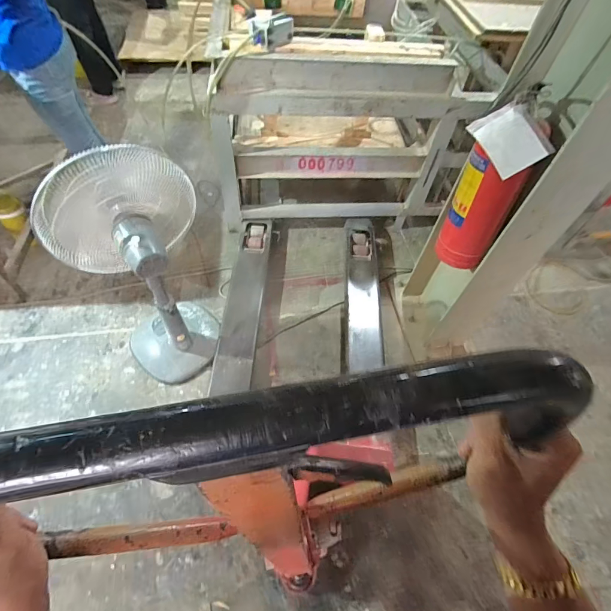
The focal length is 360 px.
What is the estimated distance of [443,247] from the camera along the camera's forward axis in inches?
47.49

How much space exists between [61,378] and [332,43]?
166.4 centimetres

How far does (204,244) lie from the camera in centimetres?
185.5

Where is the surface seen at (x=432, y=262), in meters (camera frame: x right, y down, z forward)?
(0.549, -0.185, 1.535)

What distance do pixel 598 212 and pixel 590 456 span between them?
1249mm

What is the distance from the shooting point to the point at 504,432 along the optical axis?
25.1 cm

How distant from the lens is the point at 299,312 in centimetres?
163.1

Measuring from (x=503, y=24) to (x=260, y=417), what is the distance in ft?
6.887

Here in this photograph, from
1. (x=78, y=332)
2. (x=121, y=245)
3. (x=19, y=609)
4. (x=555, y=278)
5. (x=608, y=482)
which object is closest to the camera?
(x=19, y=609)

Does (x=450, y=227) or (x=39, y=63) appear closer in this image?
(x=450, y=227)

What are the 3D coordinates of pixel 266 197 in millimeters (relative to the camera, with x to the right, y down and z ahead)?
(-233, -652, 2144)

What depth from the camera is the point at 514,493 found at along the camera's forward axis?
0.817 ft

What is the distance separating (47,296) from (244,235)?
94.0cm

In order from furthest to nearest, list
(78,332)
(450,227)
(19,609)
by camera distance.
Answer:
(78,332) → (450,227) → (19,609)

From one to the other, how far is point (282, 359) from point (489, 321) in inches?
38.99

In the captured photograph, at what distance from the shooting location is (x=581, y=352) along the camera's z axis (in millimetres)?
1741

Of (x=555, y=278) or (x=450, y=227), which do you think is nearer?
(x=450, y=227)

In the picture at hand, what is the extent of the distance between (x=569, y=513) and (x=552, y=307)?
1.004 metres

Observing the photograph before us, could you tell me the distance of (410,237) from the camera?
77.03 inches

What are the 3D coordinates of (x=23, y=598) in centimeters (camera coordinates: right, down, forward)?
(-18.0, 18.7, 22.7)

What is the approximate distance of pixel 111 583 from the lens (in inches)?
42.31

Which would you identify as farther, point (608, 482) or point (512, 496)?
point (608, 482)

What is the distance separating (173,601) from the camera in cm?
106.0
